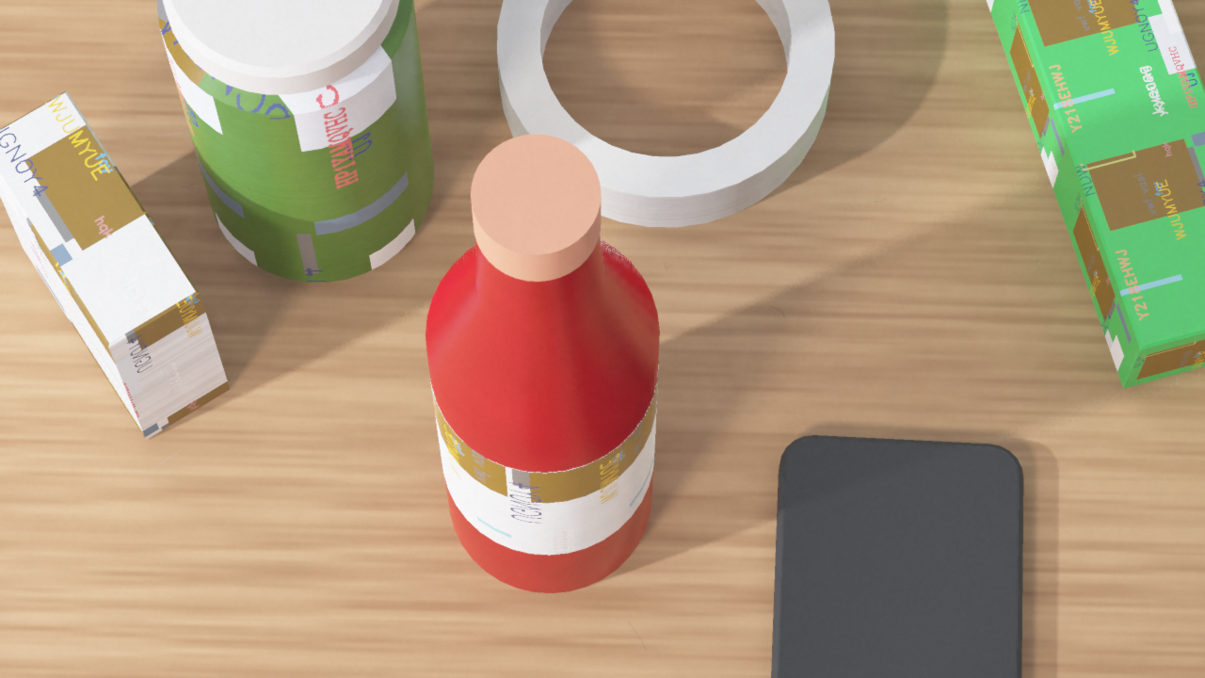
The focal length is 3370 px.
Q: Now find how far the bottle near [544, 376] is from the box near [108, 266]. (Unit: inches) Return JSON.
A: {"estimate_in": 6.3}
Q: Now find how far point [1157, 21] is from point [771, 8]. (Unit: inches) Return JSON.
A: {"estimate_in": 4.7}
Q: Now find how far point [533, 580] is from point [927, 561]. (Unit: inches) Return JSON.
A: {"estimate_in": 4.5}
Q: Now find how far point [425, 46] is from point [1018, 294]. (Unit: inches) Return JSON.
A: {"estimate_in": 7.8}
